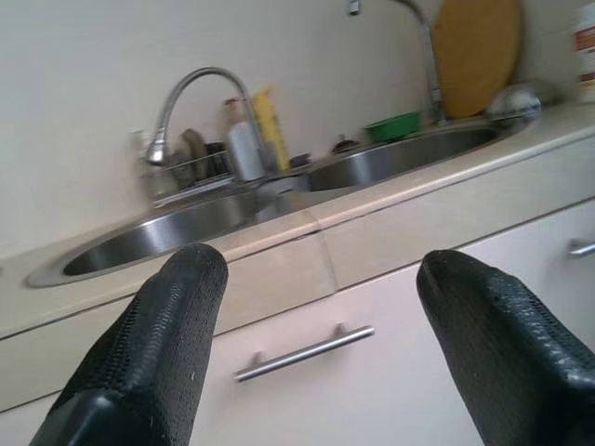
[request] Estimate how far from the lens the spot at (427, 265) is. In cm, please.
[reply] 9.9 cm
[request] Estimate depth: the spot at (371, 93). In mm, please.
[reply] 949 mm
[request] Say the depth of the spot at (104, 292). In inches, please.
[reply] 15.1 in
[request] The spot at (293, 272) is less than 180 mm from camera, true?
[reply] no
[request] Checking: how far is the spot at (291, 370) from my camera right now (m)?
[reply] 0.427 m
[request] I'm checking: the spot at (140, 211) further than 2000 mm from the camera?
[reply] no
